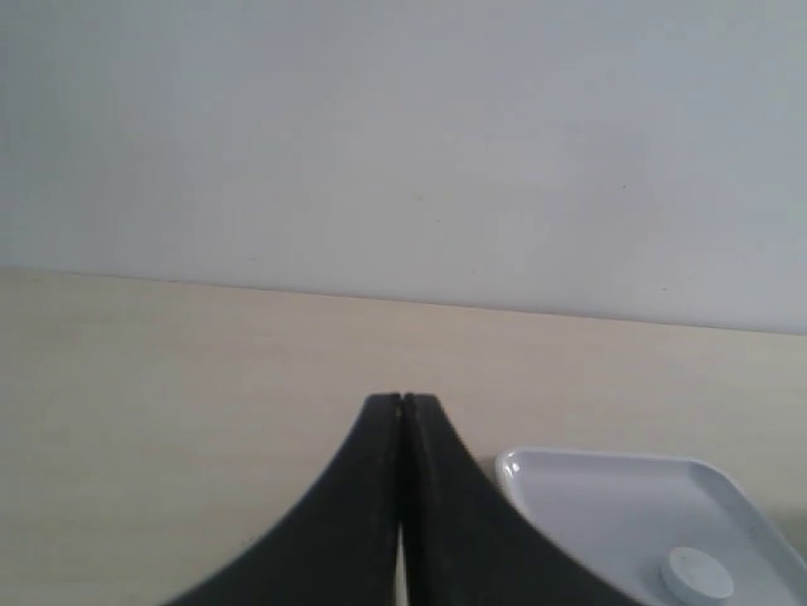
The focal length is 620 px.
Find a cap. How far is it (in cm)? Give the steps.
Position in the image: (696, 575)
Endpoints: (661, 576), (731, 576)
Apparent span = 731 − 661 = 70 px
Actual span ≈ 4.3 cm
Depth = focal length × actual span ÷ apparent span = 620 × 4.3 ÷ 70 = 38.1 cm
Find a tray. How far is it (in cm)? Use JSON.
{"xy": [593, 458], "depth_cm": 48.5}
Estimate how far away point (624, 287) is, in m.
0.775
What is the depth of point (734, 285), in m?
0.795
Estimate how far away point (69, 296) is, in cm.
62.0
